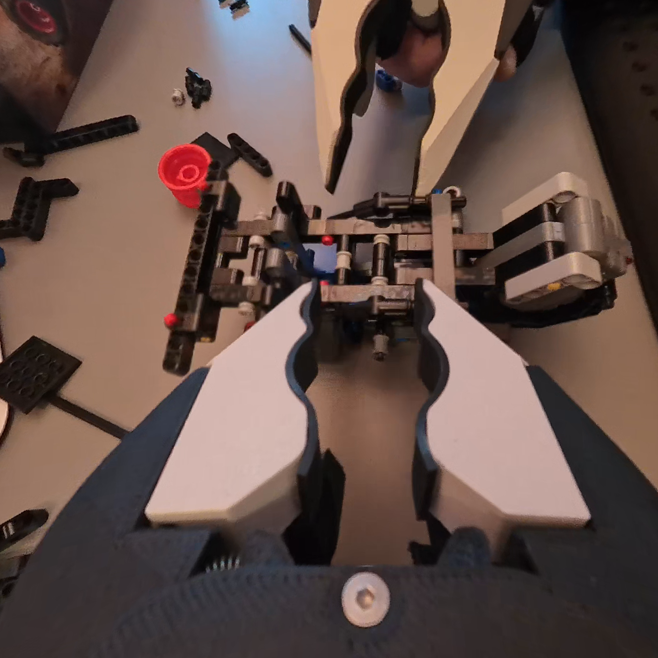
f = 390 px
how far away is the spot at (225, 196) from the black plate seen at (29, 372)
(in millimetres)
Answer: Estimated: 139 mm.
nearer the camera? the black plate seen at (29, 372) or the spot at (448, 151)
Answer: The spot at (448, 151) is closer.
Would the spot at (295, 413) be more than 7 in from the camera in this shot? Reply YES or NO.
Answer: NO
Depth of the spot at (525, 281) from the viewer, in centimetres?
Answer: The camera is 13.3 cm from the spot at (525, 281).
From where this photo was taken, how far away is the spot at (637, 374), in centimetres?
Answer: It's about 18.1 cm away.
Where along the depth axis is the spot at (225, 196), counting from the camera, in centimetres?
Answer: Somewhere near 17.4 cm.
